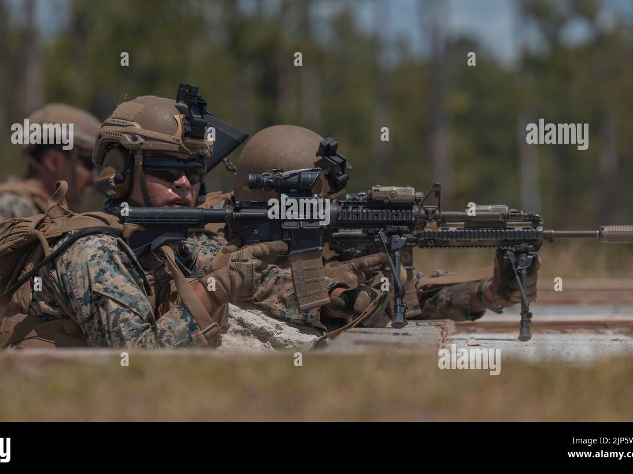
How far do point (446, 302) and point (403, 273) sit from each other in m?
0.63

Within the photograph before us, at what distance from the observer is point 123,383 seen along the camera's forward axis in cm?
328

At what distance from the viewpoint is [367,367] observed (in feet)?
11.3

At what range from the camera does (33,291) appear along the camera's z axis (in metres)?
4.26

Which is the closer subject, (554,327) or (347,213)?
(347,213)

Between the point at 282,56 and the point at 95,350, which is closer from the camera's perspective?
the point at 95,350

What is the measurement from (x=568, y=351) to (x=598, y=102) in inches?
1318

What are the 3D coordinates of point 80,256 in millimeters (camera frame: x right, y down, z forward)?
(-1114, 90, 4017)

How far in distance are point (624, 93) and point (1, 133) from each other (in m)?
29.5

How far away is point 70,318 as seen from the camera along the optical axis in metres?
4.26

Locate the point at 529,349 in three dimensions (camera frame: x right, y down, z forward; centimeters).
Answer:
(125, 66, 503)

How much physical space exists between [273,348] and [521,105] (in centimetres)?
2719

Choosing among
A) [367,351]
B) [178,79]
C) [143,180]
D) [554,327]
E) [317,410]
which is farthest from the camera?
[178,79]

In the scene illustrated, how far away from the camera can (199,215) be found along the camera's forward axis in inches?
175

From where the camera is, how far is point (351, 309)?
4.93 metres

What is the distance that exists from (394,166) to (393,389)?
40359 millimetres

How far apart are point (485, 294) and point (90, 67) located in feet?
67.6

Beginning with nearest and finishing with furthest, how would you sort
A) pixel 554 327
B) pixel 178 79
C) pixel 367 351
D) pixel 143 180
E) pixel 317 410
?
pixel 317 410
pixel 367 351
pixel 143 180
pixel 554 327
pixel 178 79

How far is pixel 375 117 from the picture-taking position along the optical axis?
43.8 meters

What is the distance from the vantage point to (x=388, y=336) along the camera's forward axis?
4137mm

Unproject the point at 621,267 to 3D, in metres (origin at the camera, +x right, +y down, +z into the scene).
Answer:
(4.33, 0.43, 12.29)

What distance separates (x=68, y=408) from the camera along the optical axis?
10.2 feet

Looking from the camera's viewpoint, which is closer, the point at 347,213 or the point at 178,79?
the point at 347,213
